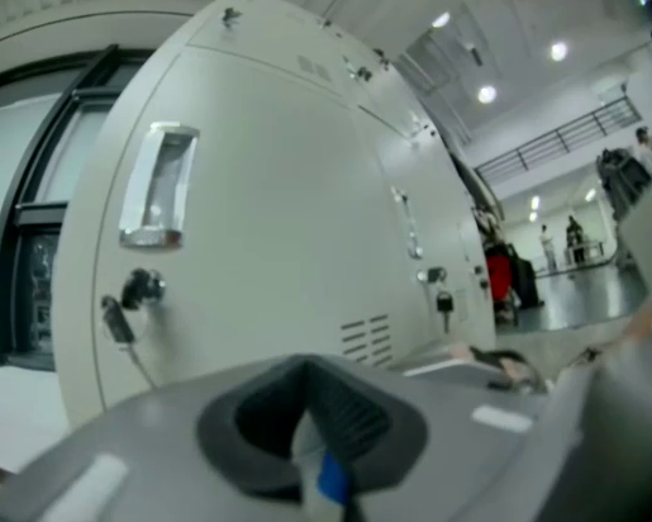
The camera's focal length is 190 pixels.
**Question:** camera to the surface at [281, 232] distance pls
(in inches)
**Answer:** approximately 5.8 inches

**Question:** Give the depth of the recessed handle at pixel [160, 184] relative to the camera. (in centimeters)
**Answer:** approximately 9.8 centimeters

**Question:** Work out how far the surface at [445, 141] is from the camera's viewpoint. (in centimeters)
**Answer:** approximately 433.6 centimeters

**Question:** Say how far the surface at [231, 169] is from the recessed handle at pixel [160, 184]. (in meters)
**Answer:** approximately 0.056 meters

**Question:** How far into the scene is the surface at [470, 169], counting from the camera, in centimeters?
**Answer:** approximately 131.4 centimeters

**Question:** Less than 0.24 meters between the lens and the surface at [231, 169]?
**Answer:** yep

